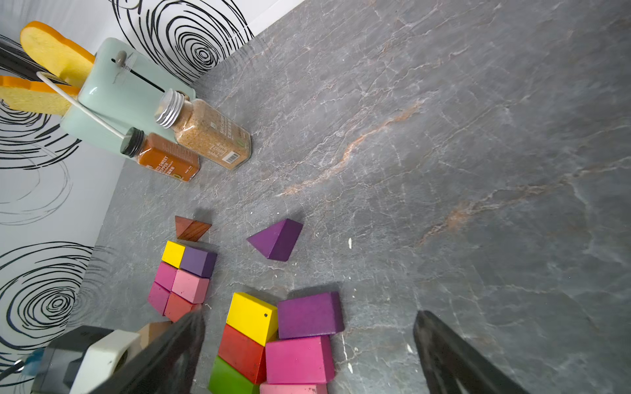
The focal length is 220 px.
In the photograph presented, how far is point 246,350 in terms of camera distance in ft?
0.697

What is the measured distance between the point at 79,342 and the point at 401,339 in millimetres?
227

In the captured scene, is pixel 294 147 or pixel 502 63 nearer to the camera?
pixel 502 63

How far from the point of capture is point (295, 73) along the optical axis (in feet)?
1.066

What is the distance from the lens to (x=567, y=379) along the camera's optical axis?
0.375 feet

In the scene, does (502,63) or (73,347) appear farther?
(502,63)

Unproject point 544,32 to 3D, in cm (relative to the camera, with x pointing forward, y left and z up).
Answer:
(16.5, -17.7, 11.5)

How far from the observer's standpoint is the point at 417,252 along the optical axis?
169 millimetres

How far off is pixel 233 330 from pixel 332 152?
0.669 feet

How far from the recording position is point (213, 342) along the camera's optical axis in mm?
259

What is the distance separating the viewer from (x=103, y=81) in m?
0.344

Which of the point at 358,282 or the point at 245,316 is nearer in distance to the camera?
the point at 358,282

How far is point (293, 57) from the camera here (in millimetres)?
340

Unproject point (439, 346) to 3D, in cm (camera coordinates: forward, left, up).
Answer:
(8.0, -4.7, -5.1)

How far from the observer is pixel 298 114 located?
29.5 centimetres

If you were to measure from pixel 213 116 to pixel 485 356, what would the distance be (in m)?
0.330

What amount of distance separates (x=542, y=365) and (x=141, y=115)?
54.6cm
